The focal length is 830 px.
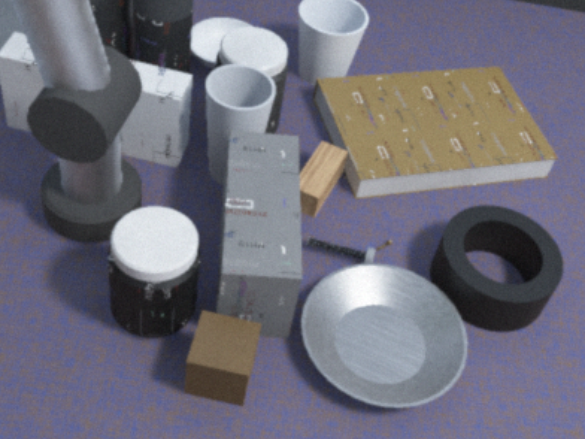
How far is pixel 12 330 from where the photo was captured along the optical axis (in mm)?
701

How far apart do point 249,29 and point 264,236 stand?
0.261 meters

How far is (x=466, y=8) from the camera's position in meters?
1.114

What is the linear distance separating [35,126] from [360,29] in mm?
388

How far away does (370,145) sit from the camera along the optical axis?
0.865m

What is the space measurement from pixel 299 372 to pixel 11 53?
405 millimetres

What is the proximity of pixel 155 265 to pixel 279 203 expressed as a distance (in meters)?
0.127

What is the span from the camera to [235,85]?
806 mm

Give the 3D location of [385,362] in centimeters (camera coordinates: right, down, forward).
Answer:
(8.1, 12.4, 72.5)

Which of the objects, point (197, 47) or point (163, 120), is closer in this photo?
point (163, 120)

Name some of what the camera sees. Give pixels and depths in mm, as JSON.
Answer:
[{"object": "jar", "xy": [154, 272], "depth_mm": 644}, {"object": "bolt", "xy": [343, 250], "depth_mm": 790}]

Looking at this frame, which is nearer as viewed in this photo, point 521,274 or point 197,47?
point 521,274

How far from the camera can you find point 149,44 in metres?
0.838

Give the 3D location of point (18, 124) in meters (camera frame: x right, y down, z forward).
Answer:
(-0.280, -0.097, 0.849)

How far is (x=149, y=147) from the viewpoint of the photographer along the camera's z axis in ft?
2.734

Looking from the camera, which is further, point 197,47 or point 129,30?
point 197,47

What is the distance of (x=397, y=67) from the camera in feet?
3.304

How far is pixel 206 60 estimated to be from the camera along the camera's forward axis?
0.928 m
